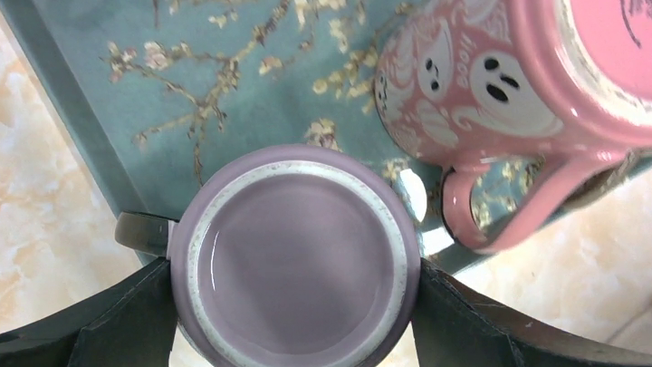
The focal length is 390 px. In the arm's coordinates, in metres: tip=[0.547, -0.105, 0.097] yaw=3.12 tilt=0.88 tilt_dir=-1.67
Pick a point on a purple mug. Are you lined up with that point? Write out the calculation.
Purple mug: at (294, 266)
Going straight down, the gripper lands at: (293, 268)
Offset right in the image: about -0.002 m
Offset up in the image: about 0.003 m
Image right, in the arm's axes = (cos(yaw), sin(yaw)) = (cos(3.12), sin(3.12)) = (-1.000, 0.022)
Image up, in the arm's axes = (-sin(yaw), cos(yaw)) = (-0.022, -1.000)
Move = offset right * image right + offset up * image up = -0.002 * (-1.000, 0.022) + 0.003 * (-0.022, -1.000) = (0.002, -0.003) m
Target = tip + move = (0.547, -0.105) + (0.002, -0.003) = (0.549, -0.108) m
Length of the move = sqrt(0.002^2 + (-0.003)^2) = 0.004 m
Lined up (within 0.02 m)? 0.004 < 0.02, so yes
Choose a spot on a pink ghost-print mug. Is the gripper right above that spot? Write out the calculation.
Pink ghost-print mug: at (519, 91)
Going straight down, the gripper lands at: (293, 268)
Offset right in the image: about 0.066 m
Offset up in the image: about 0.057 m
Image right, in the arm's axes = (cos(yaw), sin(yaw)) = (cos(3.12), sin(3.12)) = (-1.000, 0.022)
Image up, in the arm's axes = (-sin(yaw), cos(yaw)) = (-0.022, -1.000)
Move = offset right * image right + offset up * image up = 0.066 * (-1.000, 0.022) + 0.057 * (-0.022, -1.000) = (-0.067, -0.056) m
Target = tip + move = (0.547, -0.105) + (-0.067, -0.056) = (0.480, -0.161) m
Length of the move = sqrt((-0.067)^2 + (-0.056)^2) = 0.087 m
Lined up (within 0.02 m)? 0.087 >= 0.02, so no
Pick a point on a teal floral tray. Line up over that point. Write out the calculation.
Teal floral tray: at (203, 82)
Going straight down, the gripper lands at: (293, 268)
Offset right in the image: about -0.042 m
Offset up in the image: about 0.090 m
Image right, in the arm's axes = (cos(yaw), sin(yaw)) = (cos(3.12), sin(3.12)) = (-1.000, 0.022)
Image up, in the arm's axes = (-sin(yaw), cos(yaw)) = (-0.022, -1.000)
Move = offset right * image right + offset up * image up = -0.042 * (-1.000, 0.022) + 0.090 * (-0.022, -1.000) = (0.040, -0.091) m
Target = tip + move = (0.547, -0.105) + (0.040, -0.091) = (0.587, -0.196) m
Length of the move = sqrt(0.040^2 + (-0.091)^2) = 0.099 m
Lined up already (within 0.02 m)? 0.099 >= 0.02, so no
